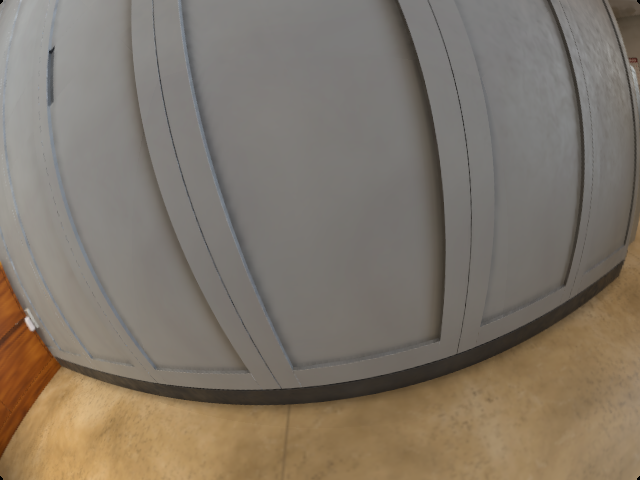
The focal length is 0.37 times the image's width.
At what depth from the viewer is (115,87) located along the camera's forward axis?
10.85 inches

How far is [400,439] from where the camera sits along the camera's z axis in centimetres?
40.3

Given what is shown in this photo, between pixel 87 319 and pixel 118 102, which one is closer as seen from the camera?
pixel 118 102

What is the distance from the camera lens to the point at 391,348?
49.4 cm

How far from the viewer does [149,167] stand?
34.3 cm

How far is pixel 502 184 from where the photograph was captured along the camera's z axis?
13.78 inches

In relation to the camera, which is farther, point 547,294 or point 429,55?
point 547,294

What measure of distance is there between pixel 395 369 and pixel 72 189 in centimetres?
91.5

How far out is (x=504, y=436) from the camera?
0.296 metres

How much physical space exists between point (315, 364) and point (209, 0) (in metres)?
0.780

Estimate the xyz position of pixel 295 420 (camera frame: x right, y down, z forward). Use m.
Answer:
(-0.066, 0.488, 0.518)

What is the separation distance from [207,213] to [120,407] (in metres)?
0.945

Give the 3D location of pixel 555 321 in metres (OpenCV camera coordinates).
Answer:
(0.781, 0.270, 0.484)

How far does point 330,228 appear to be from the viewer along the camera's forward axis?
38.6 centimetres

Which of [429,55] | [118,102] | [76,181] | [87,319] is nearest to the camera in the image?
[429,55]

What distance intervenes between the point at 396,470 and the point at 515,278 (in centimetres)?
51.7

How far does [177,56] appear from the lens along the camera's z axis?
261mm

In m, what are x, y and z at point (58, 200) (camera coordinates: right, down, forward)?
(-0.675, -0.102, 0.343)

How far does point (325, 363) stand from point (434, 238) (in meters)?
0.367

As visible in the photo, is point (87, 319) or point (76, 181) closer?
point (76, 181)

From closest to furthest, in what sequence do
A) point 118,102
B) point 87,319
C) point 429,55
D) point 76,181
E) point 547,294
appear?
point 429,55
point 118,102
point 76,181
point 547,294
point 87,319

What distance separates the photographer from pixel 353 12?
25.0 cm

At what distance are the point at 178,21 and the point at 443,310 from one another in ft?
2.454
